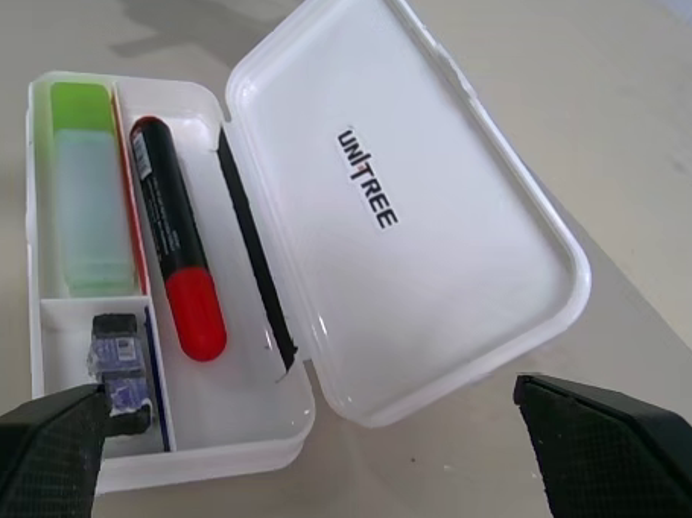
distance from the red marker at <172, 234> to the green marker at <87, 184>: 2 inches
